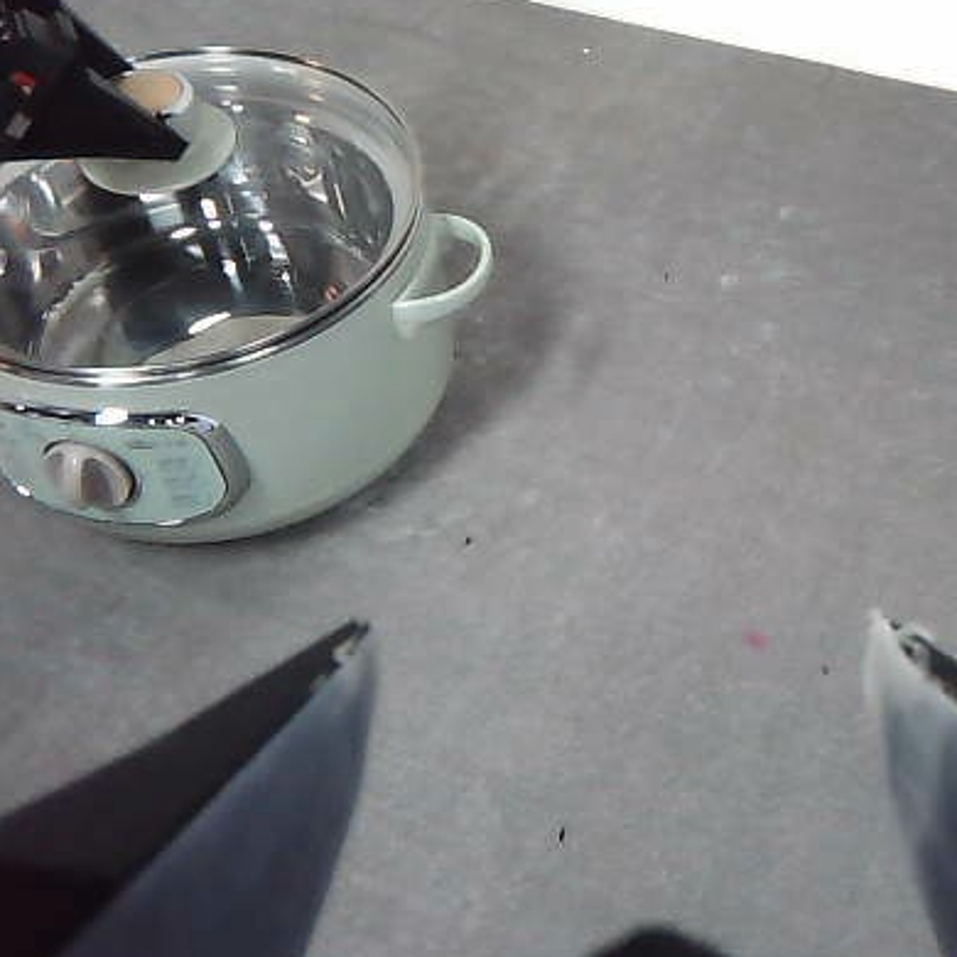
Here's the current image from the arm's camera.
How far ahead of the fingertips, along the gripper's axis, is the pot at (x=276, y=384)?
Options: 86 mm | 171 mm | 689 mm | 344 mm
344 mm
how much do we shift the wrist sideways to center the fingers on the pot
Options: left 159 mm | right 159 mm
left 159 mm
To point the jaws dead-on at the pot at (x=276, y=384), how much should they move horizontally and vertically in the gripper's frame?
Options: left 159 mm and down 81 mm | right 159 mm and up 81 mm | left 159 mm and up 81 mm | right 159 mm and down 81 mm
left 159 mm and down 81 mm
